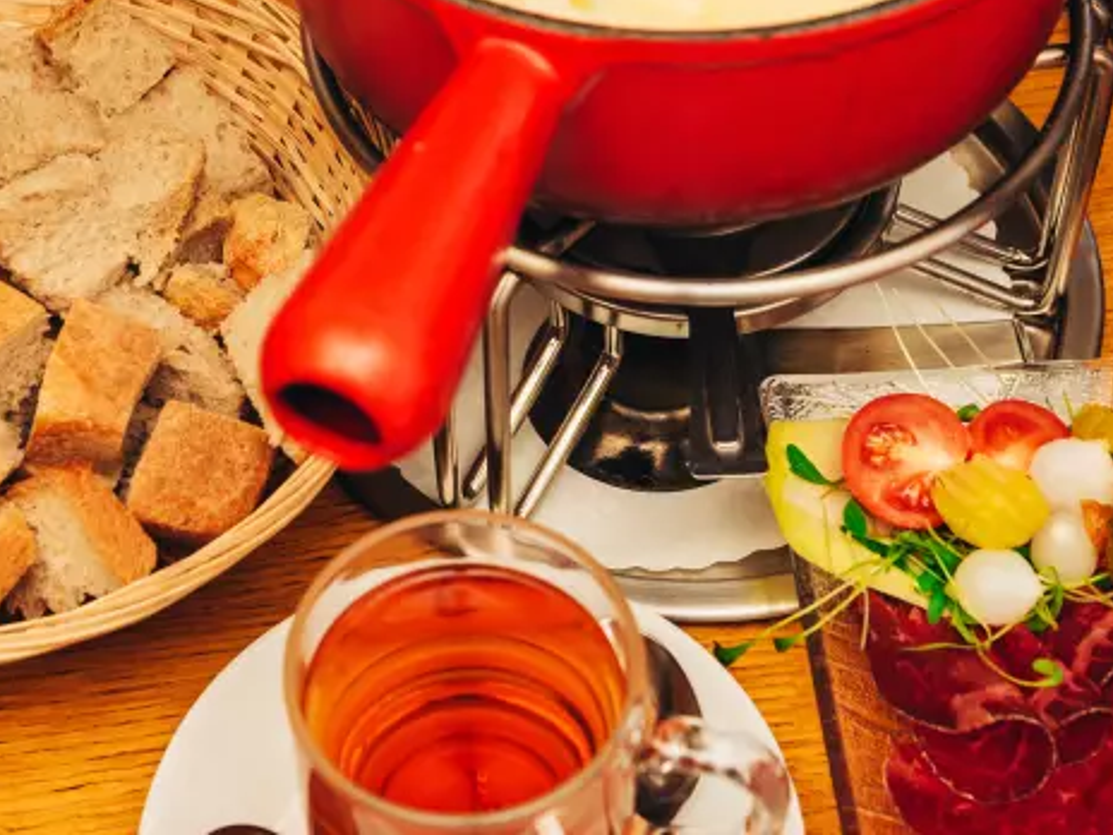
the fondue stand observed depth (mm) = 780
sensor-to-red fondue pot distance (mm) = 659
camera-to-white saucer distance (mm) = 706
